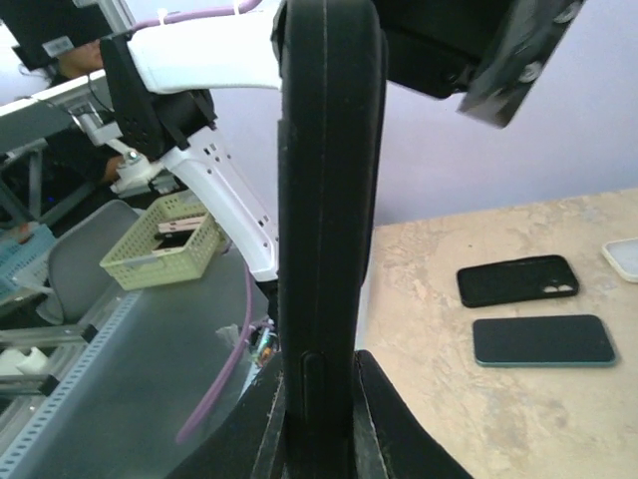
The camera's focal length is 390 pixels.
Subtracting the depth of the case located at column 504, row 282 from that of point column 137, row 162 gives 81 cm.
Point column 165, row 260 is at a depth of 78 cm.
In this image, the depth of point column 597, row 255 is roughly 55 cm.
The camera sees point column 588, row 336 at a depth of 45 cm.
